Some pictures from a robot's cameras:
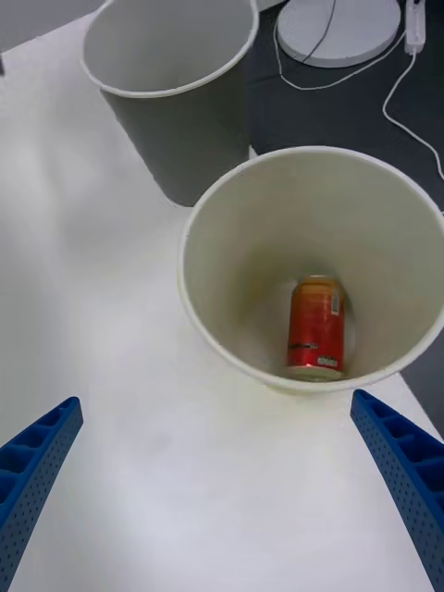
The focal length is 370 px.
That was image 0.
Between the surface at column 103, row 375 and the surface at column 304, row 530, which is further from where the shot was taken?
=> The surface at column 103, row 375
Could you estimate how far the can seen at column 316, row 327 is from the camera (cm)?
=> Approx. 40.9 centimetres
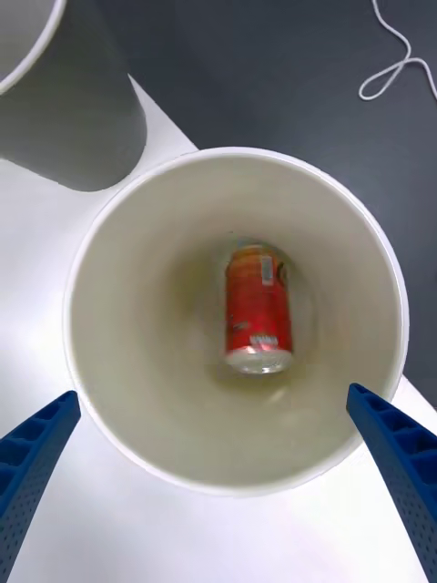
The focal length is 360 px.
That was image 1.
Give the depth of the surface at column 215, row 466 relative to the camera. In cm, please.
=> Approx. 22.7 centimetres
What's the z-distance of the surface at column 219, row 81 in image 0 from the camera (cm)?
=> Approx. 39.0 centimetres
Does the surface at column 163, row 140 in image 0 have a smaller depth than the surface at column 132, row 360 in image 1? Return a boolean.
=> False
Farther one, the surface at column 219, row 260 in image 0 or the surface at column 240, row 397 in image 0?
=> The surface at column 240, row 397 in image 0
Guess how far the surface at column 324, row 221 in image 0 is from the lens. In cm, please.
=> Approx. 38.2 centimetres
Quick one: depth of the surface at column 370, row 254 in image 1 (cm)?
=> Approx. 22.2 centimetres
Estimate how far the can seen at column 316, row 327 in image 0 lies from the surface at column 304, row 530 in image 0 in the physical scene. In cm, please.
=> Approx. 23.2 centimetres
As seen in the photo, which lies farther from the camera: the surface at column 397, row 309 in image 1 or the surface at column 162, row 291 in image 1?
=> The surface at column 162, row 291 in image 1
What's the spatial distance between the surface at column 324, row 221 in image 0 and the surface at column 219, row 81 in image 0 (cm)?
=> Approx. 19.0 centimetres
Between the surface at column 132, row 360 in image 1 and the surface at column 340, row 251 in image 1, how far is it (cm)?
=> Approx. 18.2 centimetres
